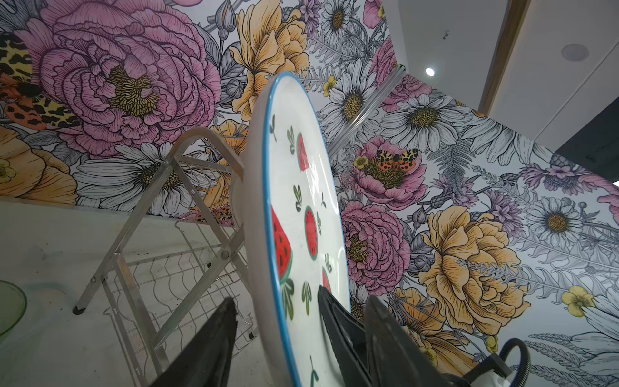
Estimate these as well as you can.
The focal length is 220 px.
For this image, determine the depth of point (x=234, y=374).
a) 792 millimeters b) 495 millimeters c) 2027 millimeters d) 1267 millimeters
b)
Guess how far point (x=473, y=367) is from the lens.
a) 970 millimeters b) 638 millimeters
b)
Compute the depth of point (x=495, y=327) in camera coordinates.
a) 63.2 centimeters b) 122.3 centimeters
a)
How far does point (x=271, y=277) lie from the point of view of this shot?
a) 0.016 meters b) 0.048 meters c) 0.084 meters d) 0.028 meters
c)
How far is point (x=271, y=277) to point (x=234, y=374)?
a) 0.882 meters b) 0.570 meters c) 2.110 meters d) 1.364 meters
b)
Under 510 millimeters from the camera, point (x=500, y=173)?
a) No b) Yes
a)
